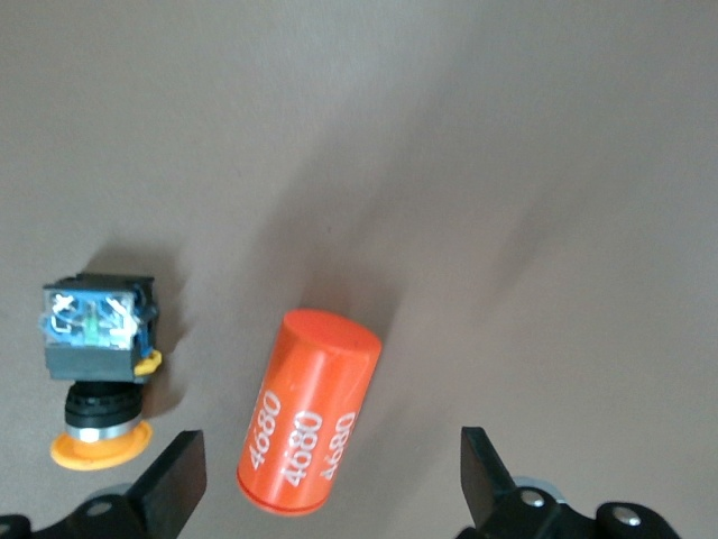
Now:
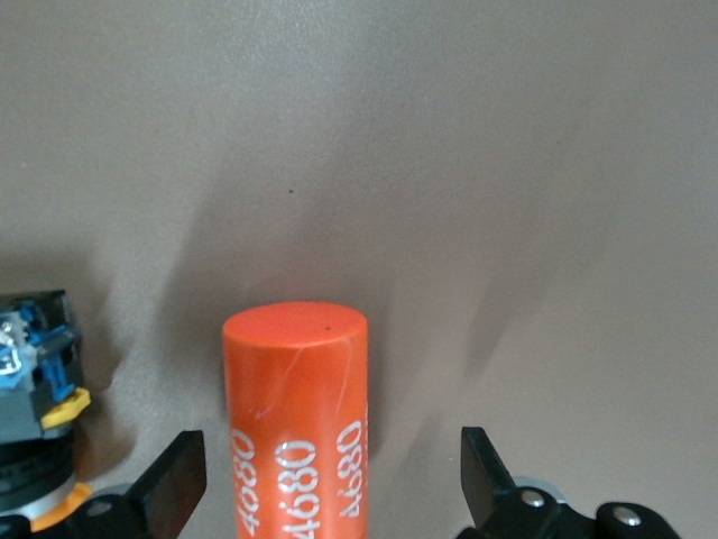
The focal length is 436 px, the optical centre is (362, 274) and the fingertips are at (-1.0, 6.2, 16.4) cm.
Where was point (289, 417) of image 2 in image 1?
[312, 395]
